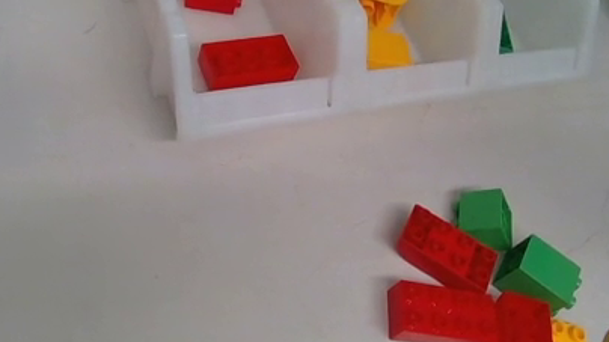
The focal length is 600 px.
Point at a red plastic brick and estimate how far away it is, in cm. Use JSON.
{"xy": [427, 314], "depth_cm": 34.8}
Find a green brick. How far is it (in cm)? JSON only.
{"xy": [537, 270], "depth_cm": 37.4}
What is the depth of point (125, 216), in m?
0.350
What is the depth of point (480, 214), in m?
0.398
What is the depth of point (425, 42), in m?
0.486
